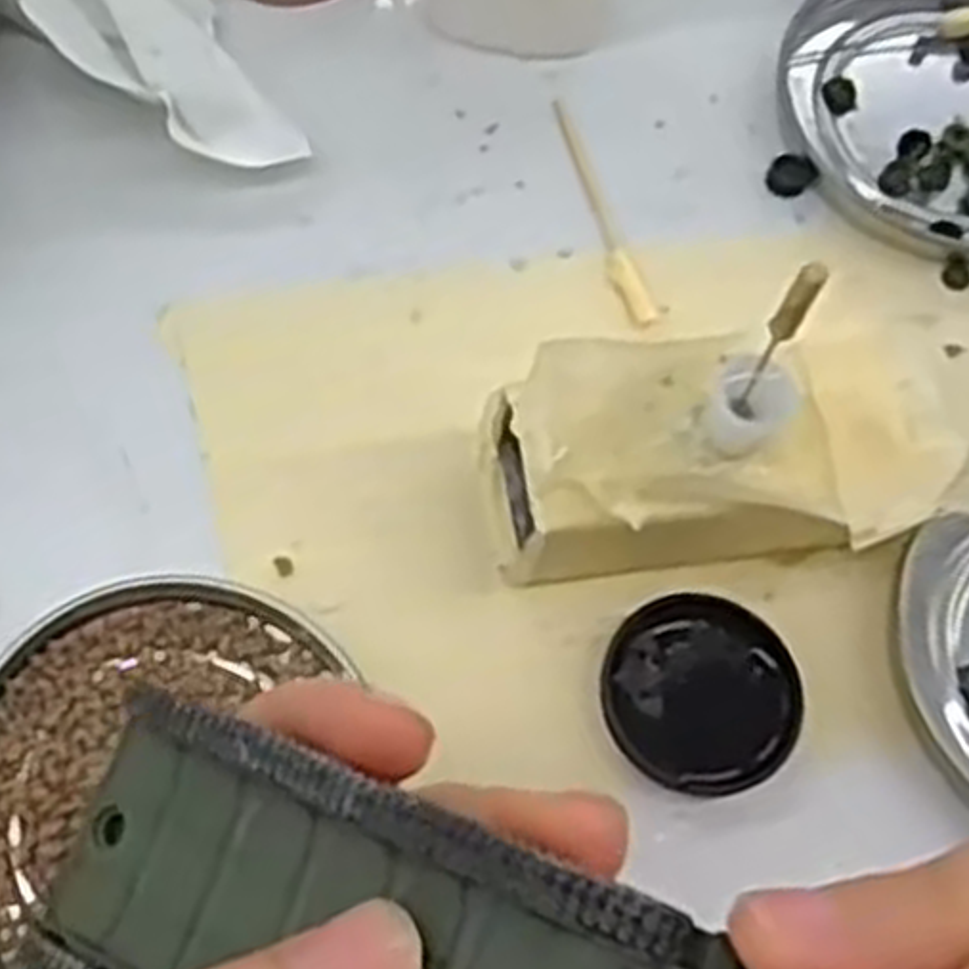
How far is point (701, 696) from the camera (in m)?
0.277
